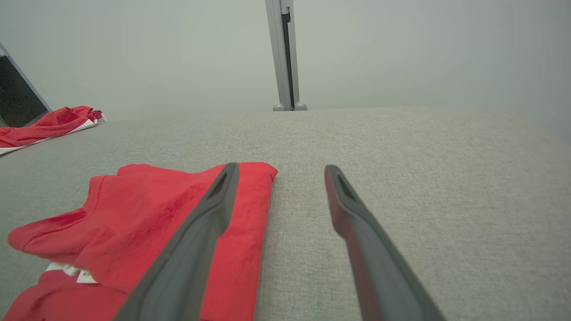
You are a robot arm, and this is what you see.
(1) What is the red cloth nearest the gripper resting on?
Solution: It is resting on a light grey, textured surface.
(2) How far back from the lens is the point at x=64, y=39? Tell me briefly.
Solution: It's roughly 657 millimetres from the lens.
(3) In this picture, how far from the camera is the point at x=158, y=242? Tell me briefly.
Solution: Estimated at 163 millimetres.
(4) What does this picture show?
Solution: It shows an open gripper above a pale work surface with red fabric items on the left side.
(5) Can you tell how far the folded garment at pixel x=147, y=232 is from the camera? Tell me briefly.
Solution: Maybe 166 millimetres.
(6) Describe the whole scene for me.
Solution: A grey two-fingered gripper reaches over a light grey textured surface, with a red piece of cloth lying at the left and partly behind the left finger. Another red and white cloth lies farther back at the left edge. A metal post stands at the back in front of a plain pale wall.
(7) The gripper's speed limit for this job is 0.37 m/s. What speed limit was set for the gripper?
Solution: 0.37 m/s
